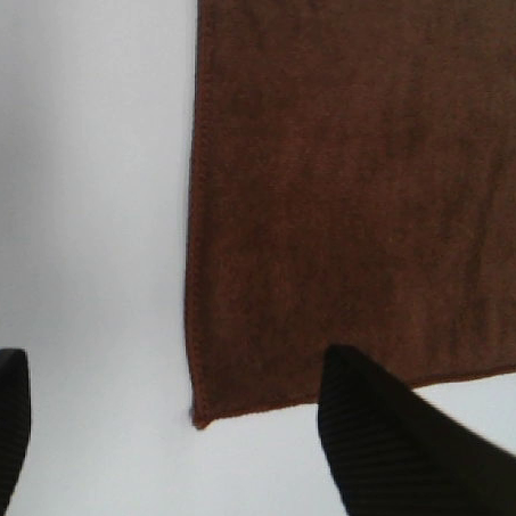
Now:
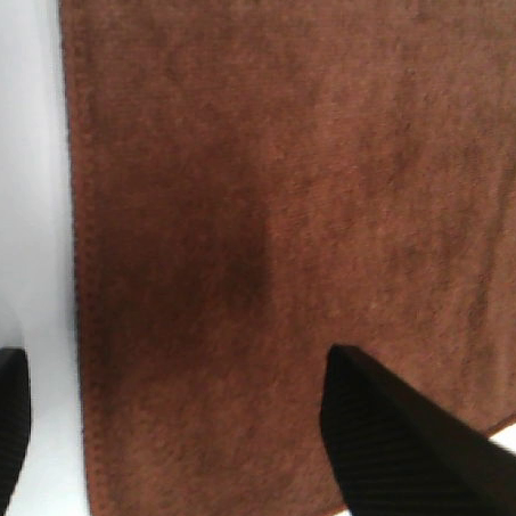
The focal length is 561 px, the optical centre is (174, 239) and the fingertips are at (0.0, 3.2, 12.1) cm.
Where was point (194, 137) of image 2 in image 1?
[271, 89]
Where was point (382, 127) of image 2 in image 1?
[398, 109]
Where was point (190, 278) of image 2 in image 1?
[263, 184]
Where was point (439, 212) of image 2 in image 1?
[440, 181]
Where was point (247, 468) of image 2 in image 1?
[293, 337]
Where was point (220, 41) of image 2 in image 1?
[291, 32]
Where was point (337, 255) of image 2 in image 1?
[364, 194]
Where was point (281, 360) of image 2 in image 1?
[321, 261]
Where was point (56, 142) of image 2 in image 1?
[189, 77]
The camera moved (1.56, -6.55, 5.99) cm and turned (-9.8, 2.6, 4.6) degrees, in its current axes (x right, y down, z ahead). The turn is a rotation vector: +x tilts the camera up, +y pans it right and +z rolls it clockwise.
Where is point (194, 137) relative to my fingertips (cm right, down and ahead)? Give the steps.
Match in image 1: (271, 89)
Lens distortion: small
With the camera's turn undone = (271, 89) rotated by (9.8, -2.6, -4.6) degrees = (233, -25)
Disparity in y = -25 − 137 = -162 px
Pixels from centre = -25 − 239 = -264 px
Depth = (focal length × move down − pixels from centre × move ahead) ÷ disparity = (561 × (-6.55) − (-264) × 5.99) ÷ (-162) = (-3674.55 − (-1581.36)) ÷ (-162) = -2093.19 ÷ (-162) = 12.9 cm
Right of the camera = (x − centre x) × depth ÷ focal length = (194 − 174) × 12.9 ÷ 561 = 0.5 cm
Down from the camera = (y − centre y) × depth ÷ focal length = (137 − 239) × 12.9 ÷ 561 = -2.3 cm
From the fingertips = (right, down, depth) − fingertips = (0.5, -2.3, 12.9) − (0.0, 3.2, 12.1) = (0.5, -5.5, 0.8) cm
Between the fingers? no
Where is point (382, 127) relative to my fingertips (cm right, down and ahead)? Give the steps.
Match in image 1: (398, 109)
Lens distortion: small
With the camera's turn undone = (398, 109) rotated by (9.8, -2.6, -4.6) degrees = (366, -12)
Disparity in y = -12 − 127 = -139 px
Pixels from centre = -12 − 239 = -251 px
Depth = (focal length × move down − pixels from centre × move ahead) ÷ disparity = (561 × (-6.55) − (-251) × 5.99) ÷ (-139) = (-3674.55 − (-1503.49)) ÷ (-139) = -2171.06 ÷ (-139) = 15.6 cm
Right of the camera = (x − centre x) × depth ÷ focal length = (382 − 174) × 15.6 ÷ 561 = 5.8 cm
Down from the camera = (y − centre y) × depth ÷ focal length = (127 − 239) × 15.6 ÷ 561 = -3.1 cm
From the fingertips = (right, down, depth) − fingertips = (5.8, -3.1, 15.6) − (0.0, 3.2, 12.1) = (5.8, -6.3, 3.5) cm
Between the fingers? no
